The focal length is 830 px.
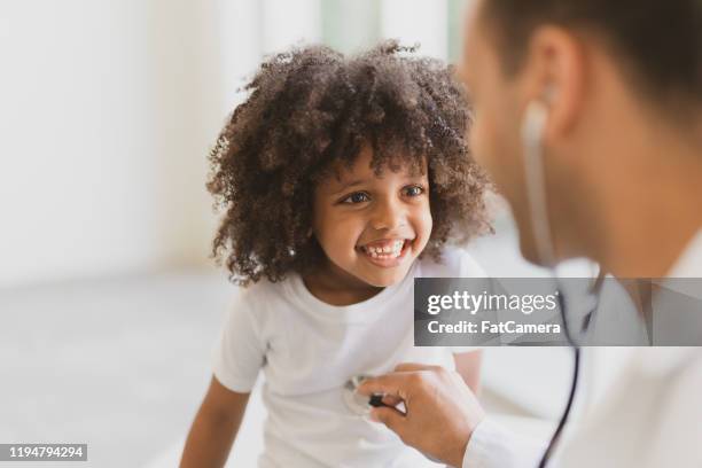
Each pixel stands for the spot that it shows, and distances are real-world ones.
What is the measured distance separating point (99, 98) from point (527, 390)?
6.57 feet

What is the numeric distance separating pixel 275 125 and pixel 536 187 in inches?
17.3

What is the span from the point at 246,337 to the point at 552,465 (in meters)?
0.44

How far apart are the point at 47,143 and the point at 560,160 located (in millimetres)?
2856

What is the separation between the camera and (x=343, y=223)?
100cm

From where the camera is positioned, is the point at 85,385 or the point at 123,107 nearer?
the point at 85,385

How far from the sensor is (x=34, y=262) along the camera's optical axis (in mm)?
3203

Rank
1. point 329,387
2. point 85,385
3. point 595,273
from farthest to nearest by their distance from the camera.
point 85,385 > point 329,387 > point 595,273

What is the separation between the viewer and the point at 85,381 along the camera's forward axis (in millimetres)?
2283

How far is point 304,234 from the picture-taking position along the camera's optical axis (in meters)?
1.08

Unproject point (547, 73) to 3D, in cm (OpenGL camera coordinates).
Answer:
(14, 11, -58)

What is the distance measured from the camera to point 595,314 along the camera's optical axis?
953mm

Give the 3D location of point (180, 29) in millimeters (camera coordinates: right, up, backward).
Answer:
(-656, 789, -3180)

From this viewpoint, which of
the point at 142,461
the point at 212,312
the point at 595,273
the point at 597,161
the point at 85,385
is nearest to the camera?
the point at 597,161

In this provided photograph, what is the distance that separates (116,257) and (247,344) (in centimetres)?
237

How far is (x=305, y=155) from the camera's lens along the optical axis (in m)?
0.98

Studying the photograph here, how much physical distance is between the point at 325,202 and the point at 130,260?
97.4 inches

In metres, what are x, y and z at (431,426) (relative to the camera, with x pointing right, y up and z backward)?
(0.09, -0.21, -0.91)

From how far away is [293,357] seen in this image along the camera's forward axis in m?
1.08

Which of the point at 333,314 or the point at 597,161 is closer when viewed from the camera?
the point at 597,161

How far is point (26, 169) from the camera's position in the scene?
3.12m

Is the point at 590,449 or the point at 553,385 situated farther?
the point at 553,385

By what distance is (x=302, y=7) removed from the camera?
9.06 feet
